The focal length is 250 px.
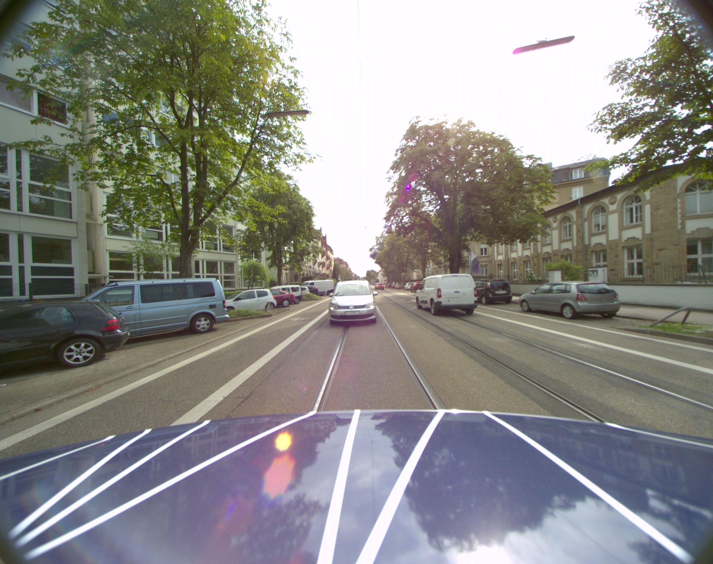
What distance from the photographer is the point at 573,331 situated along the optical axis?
7984 millimetres

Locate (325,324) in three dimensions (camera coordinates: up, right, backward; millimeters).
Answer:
(-1672, -1358, -10602)

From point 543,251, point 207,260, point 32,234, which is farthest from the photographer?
point 543,251

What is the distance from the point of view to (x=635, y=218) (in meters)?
17.4

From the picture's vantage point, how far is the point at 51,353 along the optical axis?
16.8ft

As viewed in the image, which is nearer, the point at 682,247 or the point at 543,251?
the point at 682,247

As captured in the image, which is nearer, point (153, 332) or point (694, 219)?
point (153, 332)

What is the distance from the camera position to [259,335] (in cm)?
888

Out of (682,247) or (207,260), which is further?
(207,260)

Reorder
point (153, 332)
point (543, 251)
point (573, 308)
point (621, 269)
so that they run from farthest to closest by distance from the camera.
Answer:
1. point (543, 251)
2. point (621, 269)
3. point (573, 308)
4. point (153, 332)

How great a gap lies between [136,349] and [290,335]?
446 centimetres

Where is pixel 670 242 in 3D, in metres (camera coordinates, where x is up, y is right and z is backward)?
(2.59, 19.25, -15.44)

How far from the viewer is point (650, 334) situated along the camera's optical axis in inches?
273

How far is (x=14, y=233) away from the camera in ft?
35.4

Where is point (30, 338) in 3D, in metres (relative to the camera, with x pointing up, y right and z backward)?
(-1.05, -6.46, -4.94)

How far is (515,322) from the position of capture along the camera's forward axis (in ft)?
32.1

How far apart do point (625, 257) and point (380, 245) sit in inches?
2105

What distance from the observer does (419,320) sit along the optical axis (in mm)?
10509

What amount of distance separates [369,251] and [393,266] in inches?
463

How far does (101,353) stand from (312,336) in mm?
4924

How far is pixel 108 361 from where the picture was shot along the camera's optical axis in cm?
630

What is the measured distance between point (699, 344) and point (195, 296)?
13.9 metres

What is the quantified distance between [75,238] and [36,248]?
7.95ft
